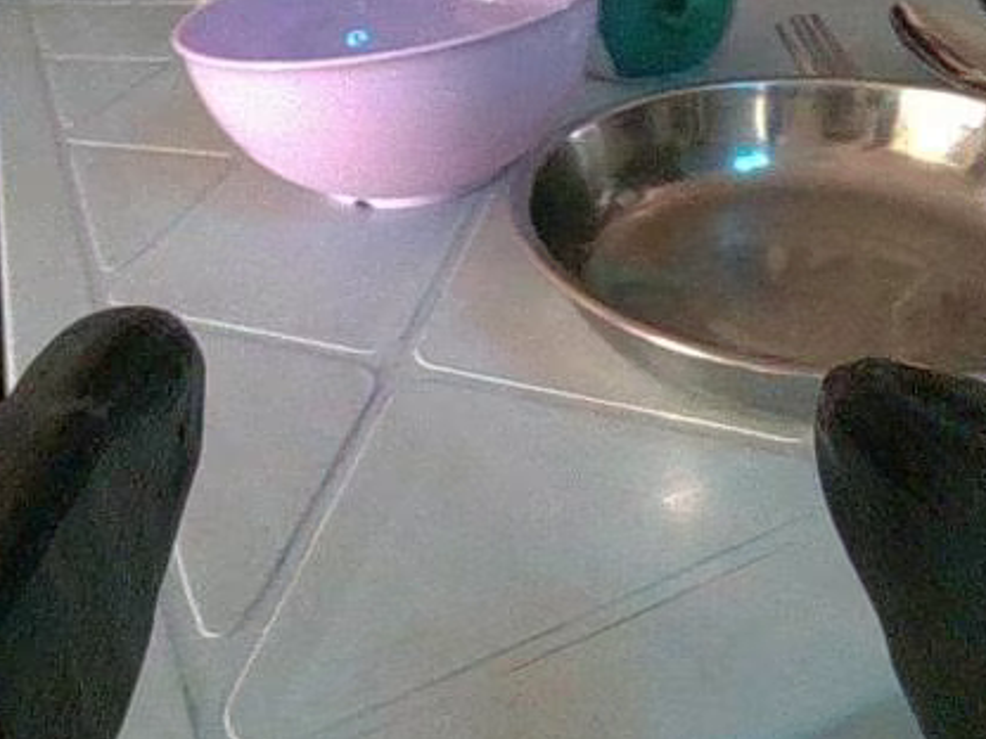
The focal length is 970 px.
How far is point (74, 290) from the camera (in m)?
0.304
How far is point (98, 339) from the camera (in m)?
0.087
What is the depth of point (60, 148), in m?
0.416
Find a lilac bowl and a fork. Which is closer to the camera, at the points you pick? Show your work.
Lilac bowl: at (382, 79), depth ~ 26.6 cm
Fork: at (816, 50), depth ~ 38.1 cm
Compare the depths: 26.6 < 38.1
Closer: lilac bowl
